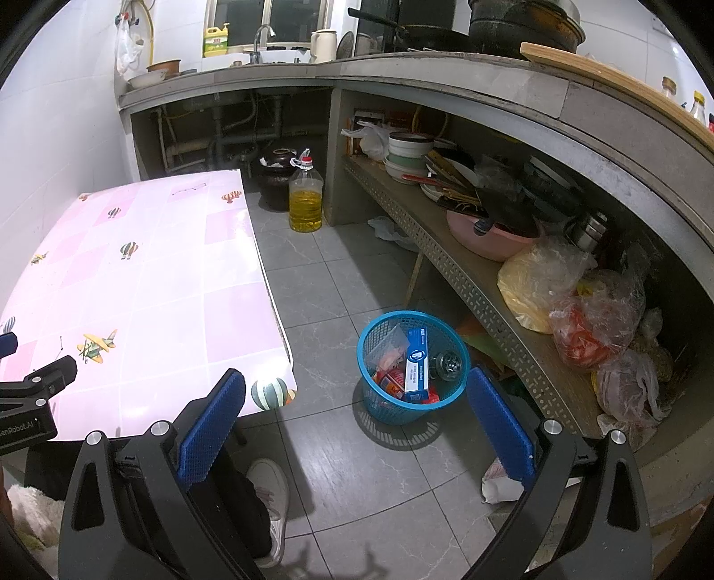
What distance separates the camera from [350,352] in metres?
0.808

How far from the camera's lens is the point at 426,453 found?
595 mm

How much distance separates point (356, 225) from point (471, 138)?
695mm

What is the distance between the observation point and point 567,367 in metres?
0.370

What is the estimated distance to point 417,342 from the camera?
605 millimetres

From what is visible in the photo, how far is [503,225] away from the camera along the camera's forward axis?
50.8cm

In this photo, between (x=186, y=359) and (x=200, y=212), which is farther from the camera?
(x=200, y=212)

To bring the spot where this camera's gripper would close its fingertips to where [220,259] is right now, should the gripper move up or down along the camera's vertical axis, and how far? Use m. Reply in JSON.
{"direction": "up", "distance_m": 0.082}

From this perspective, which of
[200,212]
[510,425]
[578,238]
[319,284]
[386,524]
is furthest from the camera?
[319,284]

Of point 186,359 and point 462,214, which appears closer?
point 186,359

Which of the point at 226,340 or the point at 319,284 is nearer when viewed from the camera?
the point at 226,340

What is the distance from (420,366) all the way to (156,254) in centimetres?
51.9

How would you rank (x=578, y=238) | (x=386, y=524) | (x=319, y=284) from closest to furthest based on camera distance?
(x=386, y=524) < (x=578, y=238) < (x=319, y=284)

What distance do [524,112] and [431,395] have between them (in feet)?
1.785

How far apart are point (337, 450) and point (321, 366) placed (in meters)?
0.252

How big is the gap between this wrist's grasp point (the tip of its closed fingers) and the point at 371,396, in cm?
50.3

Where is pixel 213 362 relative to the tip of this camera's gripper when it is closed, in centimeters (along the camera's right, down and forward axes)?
(-12.6, 2.4, 8.8)

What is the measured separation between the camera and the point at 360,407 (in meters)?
0.683

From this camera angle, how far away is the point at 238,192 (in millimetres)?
472

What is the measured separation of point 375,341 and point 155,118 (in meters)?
1.688

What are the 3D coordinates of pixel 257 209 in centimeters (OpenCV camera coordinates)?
(-52.3, -46.9, 138.4)

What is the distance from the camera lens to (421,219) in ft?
2.238

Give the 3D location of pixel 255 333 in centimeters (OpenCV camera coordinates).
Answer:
(-9.2, 3.6, 24.7)

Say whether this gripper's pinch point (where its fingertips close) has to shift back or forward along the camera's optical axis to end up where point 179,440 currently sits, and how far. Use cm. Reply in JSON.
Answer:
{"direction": "back", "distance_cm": 7.1}

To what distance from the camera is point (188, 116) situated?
1164 mm

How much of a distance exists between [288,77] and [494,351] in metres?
1.333

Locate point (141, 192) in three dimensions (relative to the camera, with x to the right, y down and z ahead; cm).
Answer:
(-50.6, -24.6, 47.6)
